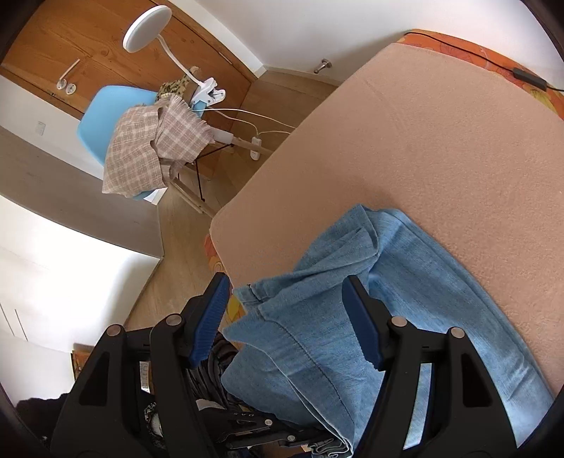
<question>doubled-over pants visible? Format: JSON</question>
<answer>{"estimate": true}</answer>
